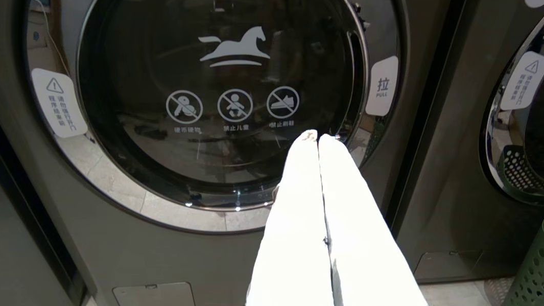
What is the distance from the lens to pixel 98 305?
2.515ft

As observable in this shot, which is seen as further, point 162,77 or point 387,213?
point 387,213

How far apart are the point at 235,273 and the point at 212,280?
52 mm

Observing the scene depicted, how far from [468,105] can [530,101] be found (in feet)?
0.33

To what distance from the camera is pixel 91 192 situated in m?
0.56

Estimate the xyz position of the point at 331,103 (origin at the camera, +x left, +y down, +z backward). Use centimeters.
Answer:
(-9.8, -8.2, -55.2)

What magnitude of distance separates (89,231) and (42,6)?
37.7cm

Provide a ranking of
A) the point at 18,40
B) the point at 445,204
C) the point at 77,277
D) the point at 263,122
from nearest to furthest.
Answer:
1. the point at 18,40
2. the point at 263,122
3. the point at 445,204
4. the point at 77,277

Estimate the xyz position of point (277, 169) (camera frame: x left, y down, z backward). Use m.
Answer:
(-0.010, 0.029, -0.609)

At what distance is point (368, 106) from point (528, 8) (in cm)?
26.5

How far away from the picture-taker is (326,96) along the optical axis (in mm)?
542

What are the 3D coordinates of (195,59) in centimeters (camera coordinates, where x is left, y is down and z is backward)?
(10.5, -13.1, -47.6)

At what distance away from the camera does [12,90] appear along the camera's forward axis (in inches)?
18.20

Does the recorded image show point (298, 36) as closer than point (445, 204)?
Yes

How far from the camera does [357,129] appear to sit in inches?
22.57

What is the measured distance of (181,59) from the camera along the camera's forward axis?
472 mm

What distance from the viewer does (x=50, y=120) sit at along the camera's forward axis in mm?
483

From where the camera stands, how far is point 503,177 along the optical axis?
0.65 meters

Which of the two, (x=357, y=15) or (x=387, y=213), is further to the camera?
(x=387, y=213)

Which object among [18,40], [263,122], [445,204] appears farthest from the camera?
[445,204]

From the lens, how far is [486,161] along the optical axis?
2.080 feet

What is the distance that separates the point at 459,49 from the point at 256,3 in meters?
0.34

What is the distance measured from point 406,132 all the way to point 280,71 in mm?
284
